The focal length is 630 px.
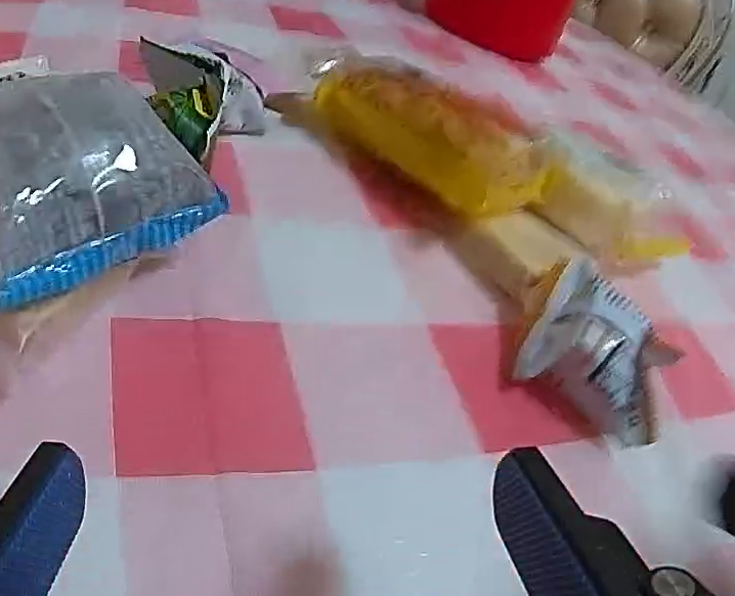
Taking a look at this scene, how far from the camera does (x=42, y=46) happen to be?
283 mm

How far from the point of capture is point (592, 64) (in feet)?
2.004

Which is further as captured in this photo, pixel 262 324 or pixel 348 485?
pixel 262 324

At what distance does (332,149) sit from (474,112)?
0.225 feet

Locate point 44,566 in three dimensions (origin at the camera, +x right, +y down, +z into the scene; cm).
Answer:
(-5.2, 4.6, 8.8)

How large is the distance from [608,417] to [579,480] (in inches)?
0.98

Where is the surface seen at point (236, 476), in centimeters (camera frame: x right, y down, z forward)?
(-3.2, 4.5, 15.2)

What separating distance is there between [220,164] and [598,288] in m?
0.155

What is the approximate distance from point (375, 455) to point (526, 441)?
0.176ft

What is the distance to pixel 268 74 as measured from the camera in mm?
331

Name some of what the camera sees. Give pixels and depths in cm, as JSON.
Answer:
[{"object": "small white-and-blue packet", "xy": [590, 351], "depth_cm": 19.7}, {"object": "red-checked tablecloth", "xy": [196, 397], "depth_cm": 16.5}, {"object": "small green packet", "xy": [196, 100], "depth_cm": 21.6}, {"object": "yellow bag", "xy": [431, 136], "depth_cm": 25.4}]

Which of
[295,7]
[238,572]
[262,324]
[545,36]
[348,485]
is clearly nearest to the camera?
[238,572]

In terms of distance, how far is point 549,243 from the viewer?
0.831 feet

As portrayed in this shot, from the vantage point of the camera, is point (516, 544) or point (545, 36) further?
point (545, 36)

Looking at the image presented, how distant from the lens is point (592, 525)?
0.090m

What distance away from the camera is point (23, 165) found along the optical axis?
14.0 centimetres

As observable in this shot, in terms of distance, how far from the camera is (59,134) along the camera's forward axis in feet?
0.477

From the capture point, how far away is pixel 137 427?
0.151m
